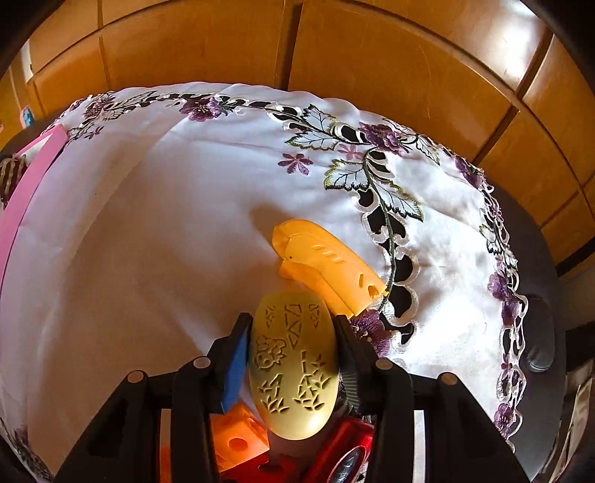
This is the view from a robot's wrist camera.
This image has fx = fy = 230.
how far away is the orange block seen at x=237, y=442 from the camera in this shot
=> Approx. 0.070 meters
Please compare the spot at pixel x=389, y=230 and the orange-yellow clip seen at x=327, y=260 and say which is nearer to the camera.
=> The orange-yellow clip seen at x=327, y=260
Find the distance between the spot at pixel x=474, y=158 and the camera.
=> Approx. 0.305 meters
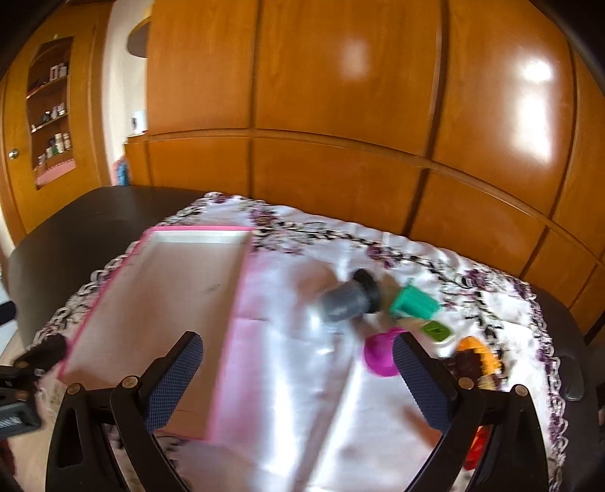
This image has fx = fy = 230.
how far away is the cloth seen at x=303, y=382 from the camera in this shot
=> Approx. 0.203 meters
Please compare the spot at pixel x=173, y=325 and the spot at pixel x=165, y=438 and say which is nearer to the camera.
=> The spot at pixel x=165, y=438
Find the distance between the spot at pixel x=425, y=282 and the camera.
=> Approx. 0.336 meters
